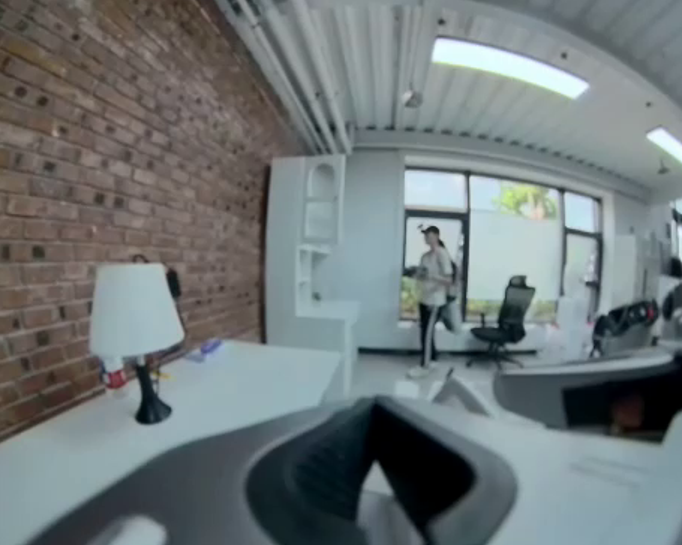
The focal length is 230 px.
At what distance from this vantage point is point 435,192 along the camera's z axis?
2.827m

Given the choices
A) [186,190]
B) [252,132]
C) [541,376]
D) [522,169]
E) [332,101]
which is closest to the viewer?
[541,376]

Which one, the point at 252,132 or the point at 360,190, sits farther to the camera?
the point at 360,190

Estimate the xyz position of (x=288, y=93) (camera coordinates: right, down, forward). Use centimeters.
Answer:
(-45.6, -145.2, 157.9)

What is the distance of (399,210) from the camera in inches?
105.57

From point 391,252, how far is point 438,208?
3.075 ft

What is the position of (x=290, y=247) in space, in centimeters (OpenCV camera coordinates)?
(-35.5, -17.3, 156.9)

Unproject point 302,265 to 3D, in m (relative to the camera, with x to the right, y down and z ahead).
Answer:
(-0.299, -0.053, 1.737)

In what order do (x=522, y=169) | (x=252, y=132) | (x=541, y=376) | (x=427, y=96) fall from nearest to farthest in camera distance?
(x=541, y=376) → (x=252, y=132) → (x=427, y=96) → (x=522, y=169)

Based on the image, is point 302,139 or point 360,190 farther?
point 360,190

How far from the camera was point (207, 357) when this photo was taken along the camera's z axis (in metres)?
0.809

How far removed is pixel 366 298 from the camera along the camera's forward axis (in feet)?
8.854

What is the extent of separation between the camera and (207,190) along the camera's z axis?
1070 mm

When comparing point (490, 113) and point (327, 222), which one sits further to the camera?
point (490, 113)

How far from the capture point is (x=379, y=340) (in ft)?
8.764

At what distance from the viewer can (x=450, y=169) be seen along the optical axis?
2780 mm

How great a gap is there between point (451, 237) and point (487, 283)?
0.820 metres

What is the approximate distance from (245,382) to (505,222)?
345.4cm

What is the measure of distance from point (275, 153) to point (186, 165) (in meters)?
0.962

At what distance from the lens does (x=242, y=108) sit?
122.9 centimetres

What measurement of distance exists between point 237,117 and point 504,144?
10.108ft

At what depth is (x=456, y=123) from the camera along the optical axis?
2.223 metres

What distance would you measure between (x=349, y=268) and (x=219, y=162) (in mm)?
1863
